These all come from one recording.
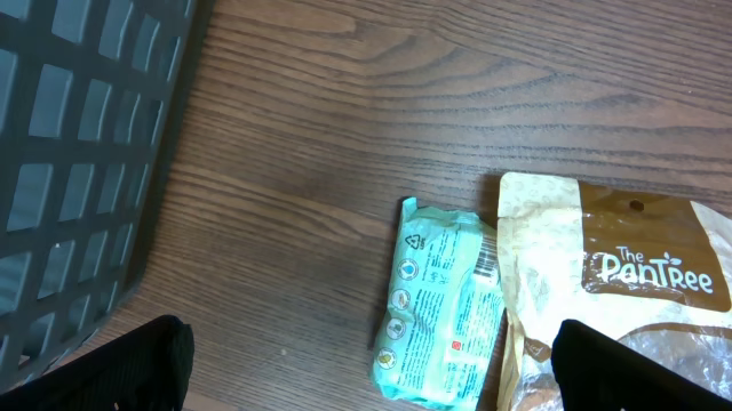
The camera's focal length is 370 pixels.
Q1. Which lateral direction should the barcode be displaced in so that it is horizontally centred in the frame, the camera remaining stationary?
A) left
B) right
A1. A) left

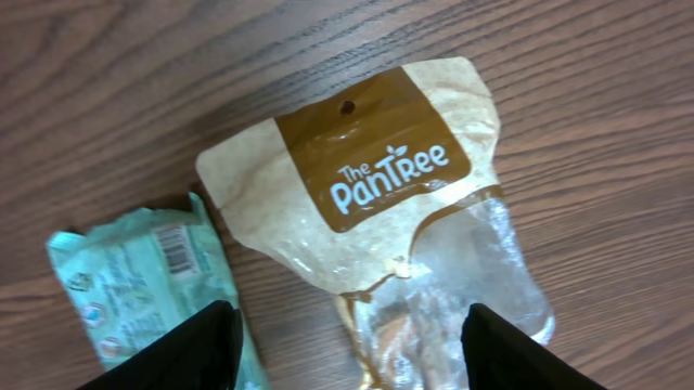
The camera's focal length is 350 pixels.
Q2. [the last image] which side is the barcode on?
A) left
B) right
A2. A) left

